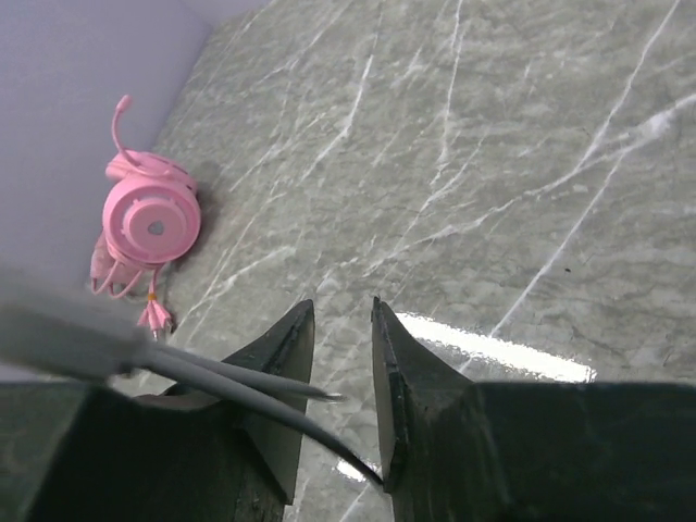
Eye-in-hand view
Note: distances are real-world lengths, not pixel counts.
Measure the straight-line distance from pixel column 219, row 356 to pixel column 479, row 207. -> about 28.0 cm
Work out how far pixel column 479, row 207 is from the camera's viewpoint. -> about 30.4 cm
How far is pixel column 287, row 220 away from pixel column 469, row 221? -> about 19.7 cm
